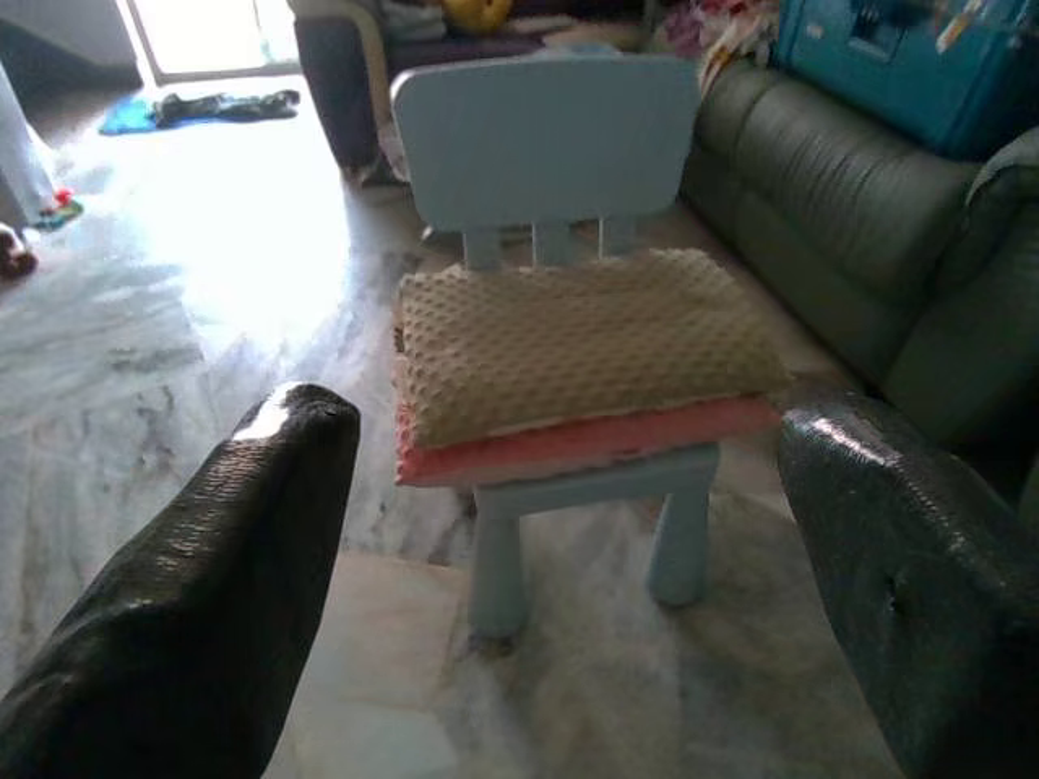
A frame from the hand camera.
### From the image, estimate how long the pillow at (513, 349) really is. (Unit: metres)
roughly 0.413m

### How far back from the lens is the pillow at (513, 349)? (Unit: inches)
roughly 28.9in

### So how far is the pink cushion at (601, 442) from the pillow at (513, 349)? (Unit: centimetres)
roughly 13.9cm

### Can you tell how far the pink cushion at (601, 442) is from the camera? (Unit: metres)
roughly 0.714m

